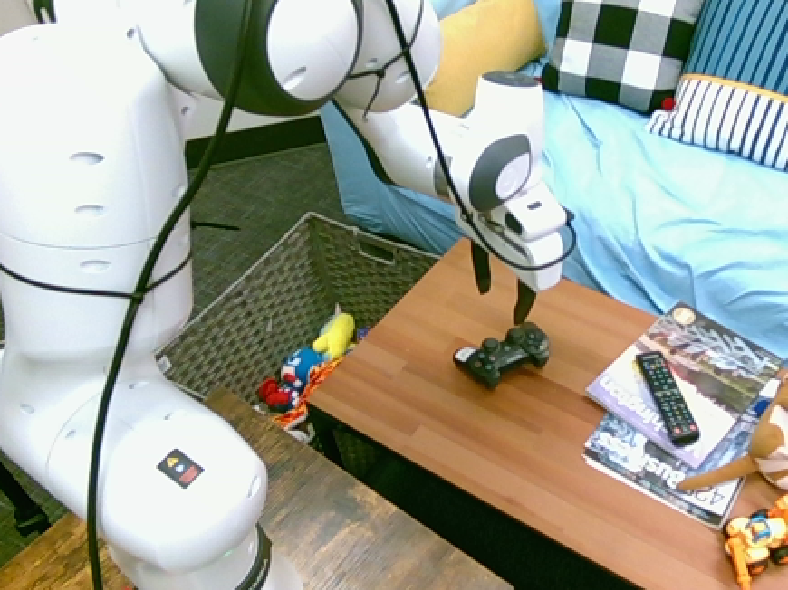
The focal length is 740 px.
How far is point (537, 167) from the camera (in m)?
0.935
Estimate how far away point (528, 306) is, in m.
1.054
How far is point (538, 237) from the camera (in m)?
0.935
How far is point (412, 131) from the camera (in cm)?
85.0
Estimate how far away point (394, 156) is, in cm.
85.4
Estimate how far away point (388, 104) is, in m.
0.637
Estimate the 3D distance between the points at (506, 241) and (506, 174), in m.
0.170
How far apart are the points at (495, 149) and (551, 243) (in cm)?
17.0
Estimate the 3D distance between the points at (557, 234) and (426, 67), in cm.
36.6
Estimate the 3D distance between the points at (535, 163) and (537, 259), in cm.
12.0
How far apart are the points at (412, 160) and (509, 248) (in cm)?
20.6
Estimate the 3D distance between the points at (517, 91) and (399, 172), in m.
0.166
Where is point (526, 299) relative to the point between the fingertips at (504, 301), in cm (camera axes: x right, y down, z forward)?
3.0, -0.2, -6.5
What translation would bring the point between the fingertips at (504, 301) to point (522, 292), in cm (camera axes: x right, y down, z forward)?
2.4, -1.2, -7.8
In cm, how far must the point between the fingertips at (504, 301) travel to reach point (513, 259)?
12.0
